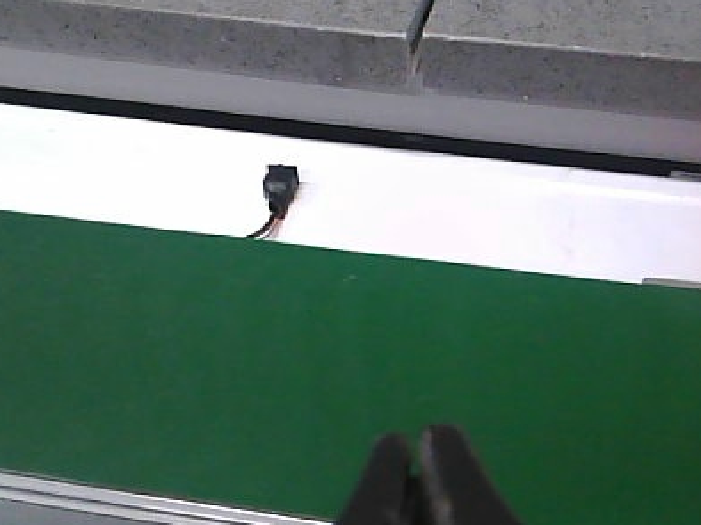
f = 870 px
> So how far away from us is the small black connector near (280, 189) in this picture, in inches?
around 22.1 in
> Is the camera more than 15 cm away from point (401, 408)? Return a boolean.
true
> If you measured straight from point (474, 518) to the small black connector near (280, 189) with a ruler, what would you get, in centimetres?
around 48.1 cm
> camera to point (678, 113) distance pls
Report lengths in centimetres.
around 52.0 cm
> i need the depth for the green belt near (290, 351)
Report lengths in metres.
around 0.393 m
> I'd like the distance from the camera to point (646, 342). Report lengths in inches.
around 14.9 in
